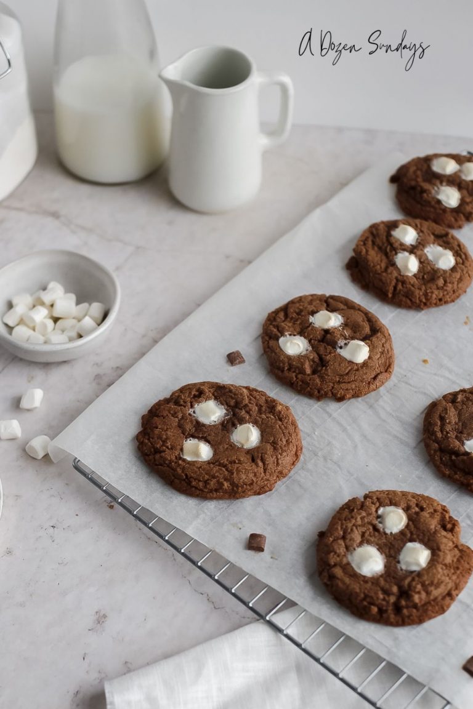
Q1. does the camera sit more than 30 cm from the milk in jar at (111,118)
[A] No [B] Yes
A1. B

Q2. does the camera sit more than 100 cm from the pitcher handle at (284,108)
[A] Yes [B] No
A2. B

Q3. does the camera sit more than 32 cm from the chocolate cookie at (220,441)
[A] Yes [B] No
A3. A

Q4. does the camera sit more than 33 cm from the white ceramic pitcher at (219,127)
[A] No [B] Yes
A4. B

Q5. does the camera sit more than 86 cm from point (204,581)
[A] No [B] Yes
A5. A

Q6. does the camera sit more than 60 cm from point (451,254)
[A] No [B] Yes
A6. B

